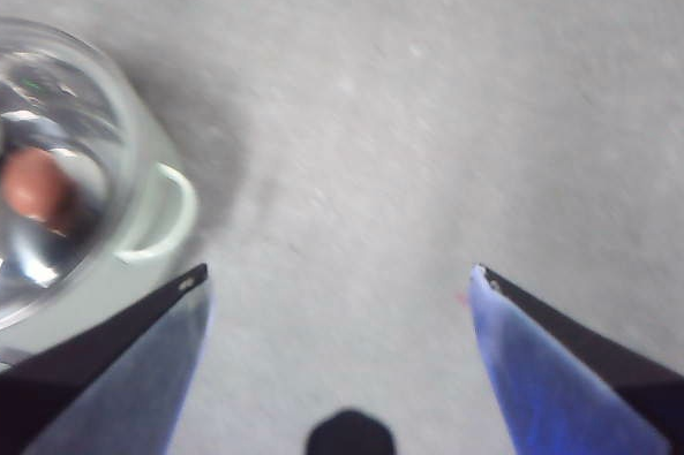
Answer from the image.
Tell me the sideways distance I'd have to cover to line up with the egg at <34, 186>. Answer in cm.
left by 23.6
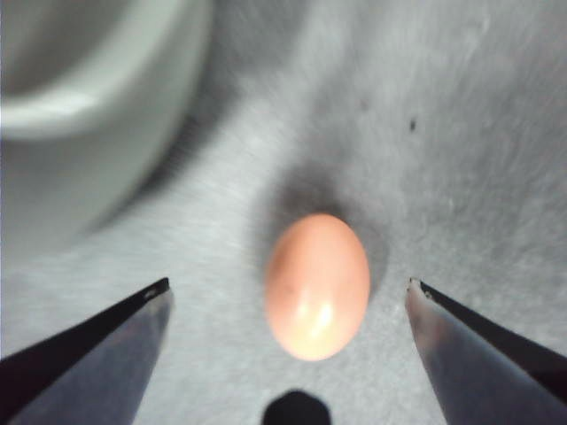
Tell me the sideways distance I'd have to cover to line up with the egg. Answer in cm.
right by 1.1
